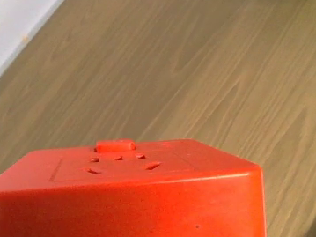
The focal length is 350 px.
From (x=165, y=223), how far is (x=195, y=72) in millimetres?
338

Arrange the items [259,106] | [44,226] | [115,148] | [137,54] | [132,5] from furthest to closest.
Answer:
[132,5] → [137,54] → [259,106] → [115,148] → [44,226]

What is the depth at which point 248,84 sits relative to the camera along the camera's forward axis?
371mm

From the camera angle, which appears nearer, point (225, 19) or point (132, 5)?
point (225, 19)

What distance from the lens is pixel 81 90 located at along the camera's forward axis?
1.378 feet

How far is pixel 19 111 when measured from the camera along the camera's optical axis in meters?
0.43

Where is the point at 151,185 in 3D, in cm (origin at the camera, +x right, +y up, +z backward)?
(-0.1, -1.3, -6.6)

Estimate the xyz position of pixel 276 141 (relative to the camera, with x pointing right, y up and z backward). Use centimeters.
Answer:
(11.2, -2.2, -33.4)

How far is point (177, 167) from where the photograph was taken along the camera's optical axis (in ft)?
0.25

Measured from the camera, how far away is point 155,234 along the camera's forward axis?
66mm

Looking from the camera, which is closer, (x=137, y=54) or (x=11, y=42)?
(x=137, y=54)

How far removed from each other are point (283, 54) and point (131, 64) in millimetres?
171

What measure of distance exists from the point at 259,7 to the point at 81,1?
0.810ft

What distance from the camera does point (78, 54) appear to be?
451mm

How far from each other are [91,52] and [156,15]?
0.316 feet

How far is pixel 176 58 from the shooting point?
0.41 meters

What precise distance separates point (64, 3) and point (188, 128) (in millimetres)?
286

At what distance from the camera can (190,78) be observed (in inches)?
15.44

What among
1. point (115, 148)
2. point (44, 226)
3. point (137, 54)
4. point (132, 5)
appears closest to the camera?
point (44, 226)

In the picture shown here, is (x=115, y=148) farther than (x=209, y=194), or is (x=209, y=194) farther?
(x=115, y=148)

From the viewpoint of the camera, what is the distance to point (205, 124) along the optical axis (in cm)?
36.0

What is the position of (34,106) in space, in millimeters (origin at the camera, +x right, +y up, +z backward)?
(-156, 16, -426)

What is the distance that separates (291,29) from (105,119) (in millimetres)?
228
